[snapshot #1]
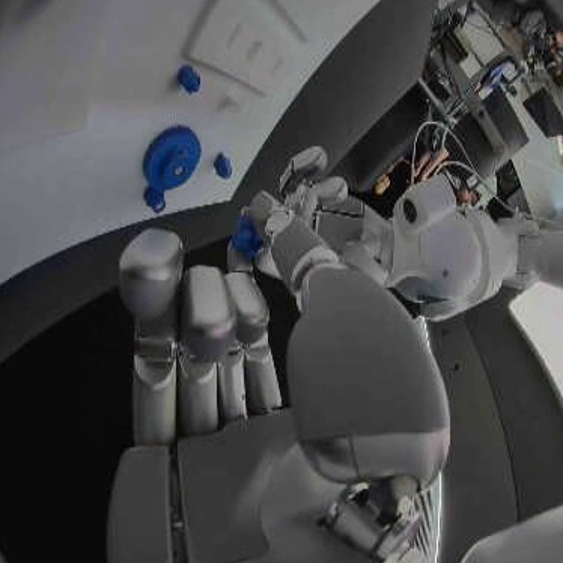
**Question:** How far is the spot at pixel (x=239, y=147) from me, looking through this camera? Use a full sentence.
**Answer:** The spot at pixel (x=239, y=147) has a depth from the camera of 9.8 inches.

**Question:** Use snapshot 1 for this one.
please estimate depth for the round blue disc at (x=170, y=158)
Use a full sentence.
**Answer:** The round blue disc at (x=170, y=158) lies at roughly 6.1 inches from the camera.

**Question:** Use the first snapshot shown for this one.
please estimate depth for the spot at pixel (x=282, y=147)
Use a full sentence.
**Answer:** Measured from the camera, the spot at pixel (x=282, y=147) is 12.4 inches away.

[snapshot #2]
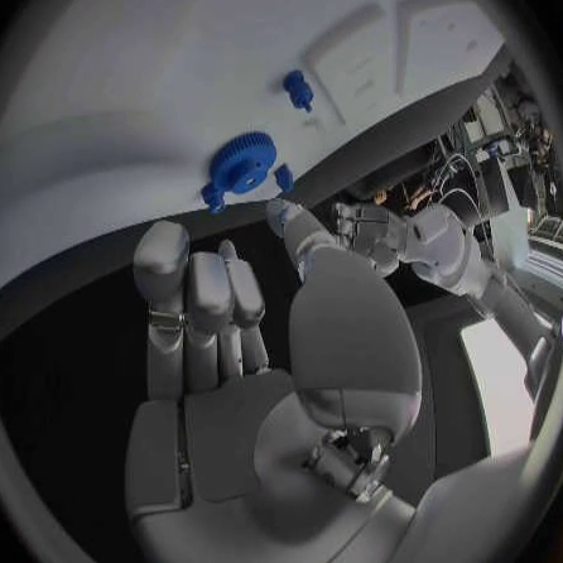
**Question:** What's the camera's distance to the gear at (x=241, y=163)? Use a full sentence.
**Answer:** Relative to the camera, the gear at (x=241, y=163) sits at a depth of 4.8 inches.

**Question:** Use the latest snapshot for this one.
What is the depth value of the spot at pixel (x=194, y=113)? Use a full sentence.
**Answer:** The estimated depth of the spot at pixel (x=194, y=113) from the camera is 2.7 inches.

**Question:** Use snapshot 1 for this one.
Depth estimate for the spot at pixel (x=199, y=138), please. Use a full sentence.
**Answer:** The distance between the lens and the spot at pixel (x=199, y=138) is 7.3 inches.

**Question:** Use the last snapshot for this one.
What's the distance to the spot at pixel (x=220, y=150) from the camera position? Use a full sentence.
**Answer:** The spot at pixel (x=220, y=150) appears at a camera distance of 4.4 inches.

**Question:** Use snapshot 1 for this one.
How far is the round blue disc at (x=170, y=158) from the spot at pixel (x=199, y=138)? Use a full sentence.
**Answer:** A straight line from the round blue disc at (x=170, y=158) to the spot at pixel (x=199, y=138) would be 1.8 inches long.

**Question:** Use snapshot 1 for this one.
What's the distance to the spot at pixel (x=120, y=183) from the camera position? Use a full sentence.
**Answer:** The distance from the camera to the spot at pixel (x=120, y=183) comes out to 5.8 inches.

